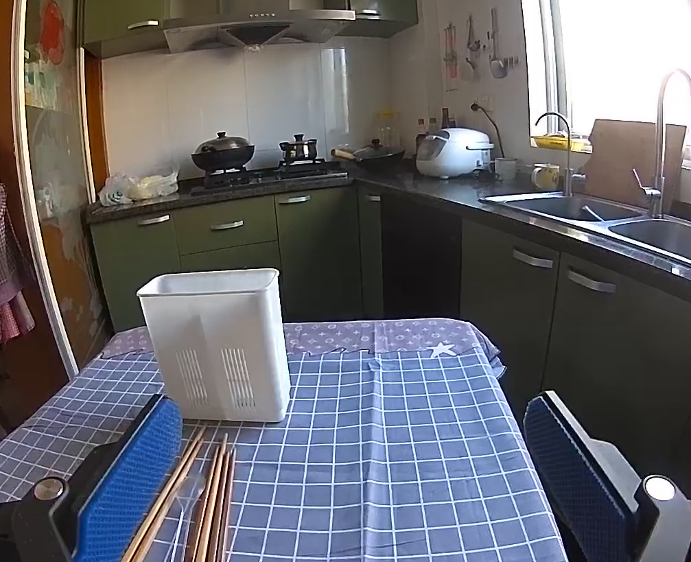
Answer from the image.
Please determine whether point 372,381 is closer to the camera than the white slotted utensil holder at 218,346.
No
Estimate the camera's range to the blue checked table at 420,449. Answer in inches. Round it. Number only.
15
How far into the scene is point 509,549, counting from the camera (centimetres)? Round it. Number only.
26
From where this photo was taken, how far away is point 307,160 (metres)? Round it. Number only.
2.16
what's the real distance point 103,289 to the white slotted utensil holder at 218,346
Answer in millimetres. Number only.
1721
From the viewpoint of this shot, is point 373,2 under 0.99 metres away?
No
